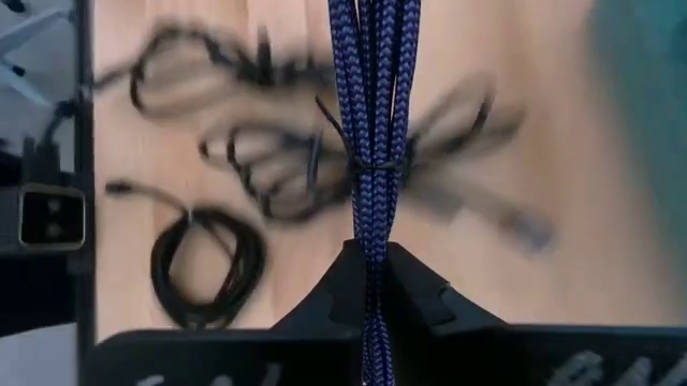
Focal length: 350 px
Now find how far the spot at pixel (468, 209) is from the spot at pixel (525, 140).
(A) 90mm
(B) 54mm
(B)
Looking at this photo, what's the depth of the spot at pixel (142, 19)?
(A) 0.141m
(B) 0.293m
(B)
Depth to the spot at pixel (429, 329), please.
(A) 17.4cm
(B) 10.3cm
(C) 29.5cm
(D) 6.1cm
(D)
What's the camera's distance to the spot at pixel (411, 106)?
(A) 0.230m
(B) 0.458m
(A)
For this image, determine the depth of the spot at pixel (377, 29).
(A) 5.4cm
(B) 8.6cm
(B)
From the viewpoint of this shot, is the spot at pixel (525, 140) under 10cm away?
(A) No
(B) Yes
(A)
